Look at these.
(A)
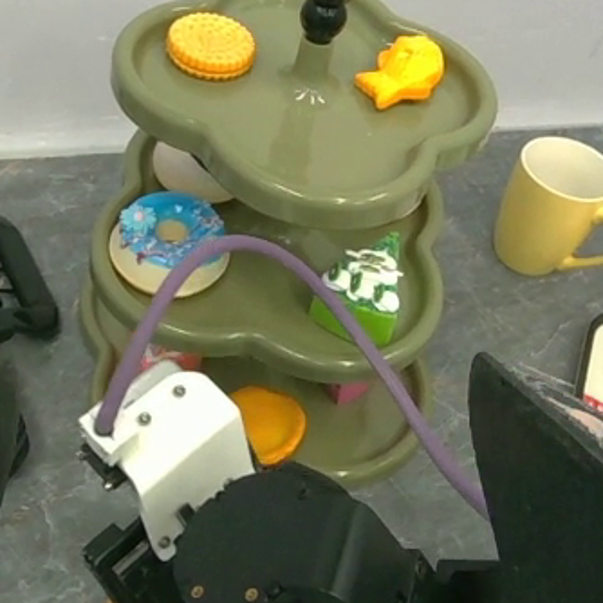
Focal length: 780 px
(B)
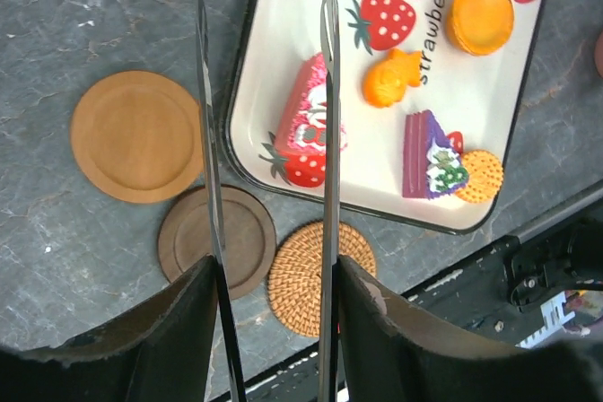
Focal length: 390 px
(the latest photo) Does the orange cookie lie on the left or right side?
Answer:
right
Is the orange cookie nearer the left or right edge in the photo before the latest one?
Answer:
left
